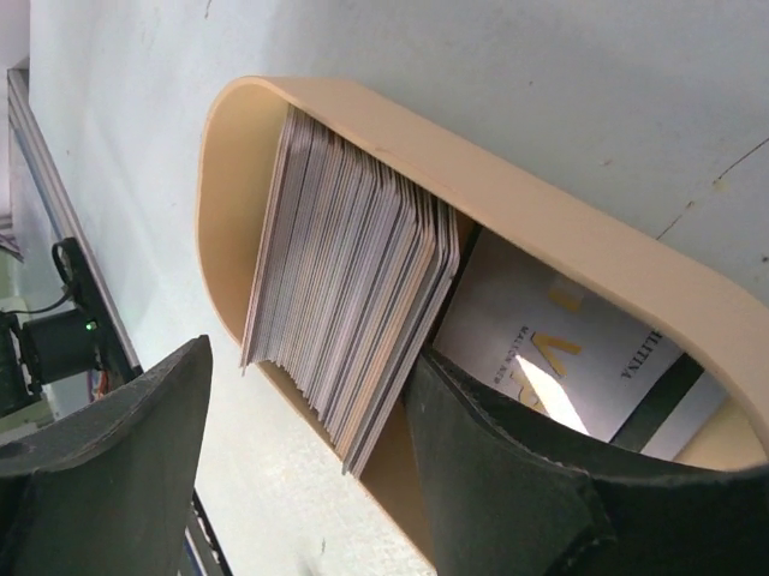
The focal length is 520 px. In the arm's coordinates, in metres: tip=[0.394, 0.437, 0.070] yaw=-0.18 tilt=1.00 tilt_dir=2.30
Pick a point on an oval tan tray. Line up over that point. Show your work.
Oval tan tray: pixel (669, 291)
Where the gripper would land: (346, 332)
Offset right in the image ~ 0.078 m
Offset up in the image ~ 0.034 m
Image right, in the arm's axes = (cos(yaw), sin(yaw)) = (cos(-0.18), sin(-0.18)) = (0.984, -0.179)
Image up, in the arm's axes = (-sin(yaw), cos(yaw)) = (0.179, 0.984)
Move = offset right * image right + offset up * image up = 0.078 * (0.984, -0.179) + 0.034 * (0.179, 0.984) = (0.083, 0.019) m
New position = tip + move = (0.394, 0.437) + (0.083, 0.019) = (0.477, 0.456) m
Length of the move = sqrt(0.083**2 + 0.019**2) = 0.085 m
Lined up to begin with (within 0.02 m)? 0.085 >= 0.02, so no
